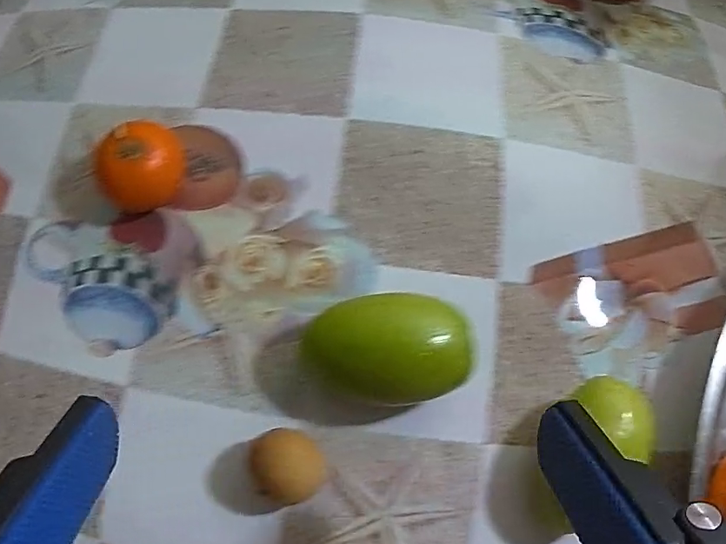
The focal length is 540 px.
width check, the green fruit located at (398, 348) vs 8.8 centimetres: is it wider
No.
